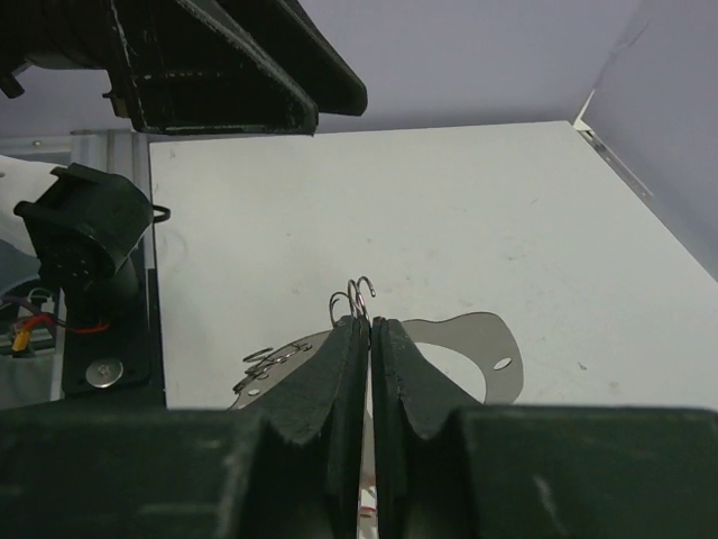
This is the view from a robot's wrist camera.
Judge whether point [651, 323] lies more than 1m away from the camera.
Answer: no
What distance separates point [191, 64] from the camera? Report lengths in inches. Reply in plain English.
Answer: In camera coordinates, point [191, 64] has a depth of 8.0in.
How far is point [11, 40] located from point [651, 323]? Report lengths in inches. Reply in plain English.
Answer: The vector from point [11, 40] to point [651, 323] has a length of 25.7in.
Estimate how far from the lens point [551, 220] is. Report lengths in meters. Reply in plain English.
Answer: In camera coordinates, point [551, 220] has a depth of 0.679m.
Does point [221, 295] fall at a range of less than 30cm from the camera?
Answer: no
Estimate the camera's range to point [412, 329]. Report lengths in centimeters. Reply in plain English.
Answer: Point [412, 329] has a depth from the camera of 52.7cm.
